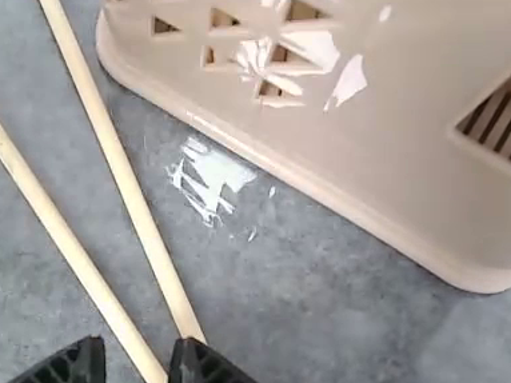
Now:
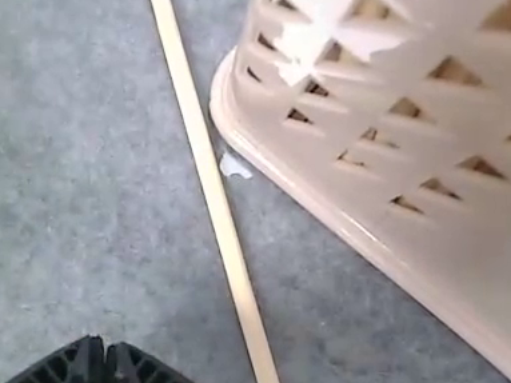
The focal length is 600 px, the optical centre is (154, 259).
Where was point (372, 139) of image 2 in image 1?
[220, 24]
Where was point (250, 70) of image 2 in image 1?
out of view
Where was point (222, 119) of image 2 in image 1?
[108, 59]
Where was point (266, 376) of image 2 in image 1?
[182, 294]
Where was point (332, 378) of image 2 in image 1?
[248, 287]
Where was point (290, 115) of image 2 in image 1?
[155, 29]
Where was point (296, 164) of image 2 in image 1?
[179, 85]
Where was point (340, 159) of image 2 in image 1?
[208, 62]
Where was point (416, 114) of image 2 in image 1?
out of view
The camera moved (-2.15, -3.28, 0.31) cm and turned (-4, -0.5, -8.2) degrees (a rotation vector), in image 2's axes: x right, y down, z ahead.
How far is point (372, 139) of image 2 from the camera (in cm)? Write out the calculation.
In image 1: (220, 24)
Lens distortion: small
Corrected for the turn = (220, 24) rotated by (4, 0.5, 8.2) degrees = (264, -13)
Parallax in y = -13 − 139 = -152 px
Pixels from centre = -13 − 259 = -272 px
Depth = (focal length × move down − pixels from centre × move ahead) ÷ parallax = (600 × (-3.28) − (-272) × 0.31) ÷ (-152) = (-1968 − (-84.32)) ÷ (-152) = -1883.68 ÷ (-152) = 12.4 cm
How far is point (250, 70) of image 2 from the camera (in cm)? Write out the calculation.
In image 1: out of view, so can't triangulate
Depth ≈ 13.9 cm
